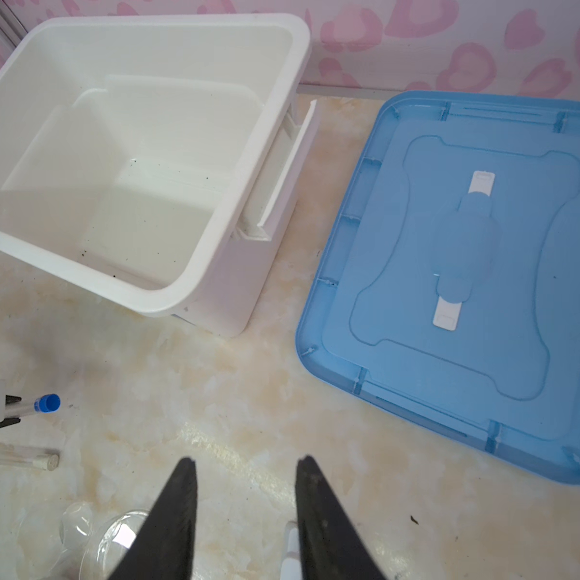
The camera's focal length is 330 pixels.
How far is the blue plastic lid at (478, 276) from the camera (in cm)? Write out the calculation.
Real span: about 33.4 cm
Edge pixels: (451, 437), (509, 96)
Apparent span = sqrt((509 - 451)^2 + (437 - 96)^2) = 346 px
Depth = focal length * real span / apparent span = 330 * 33.4 / 346 = 31.9 cm
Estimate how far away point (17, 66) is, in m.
0.34
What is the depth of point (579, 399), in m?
0.25
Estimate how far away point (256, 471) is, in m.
0.30
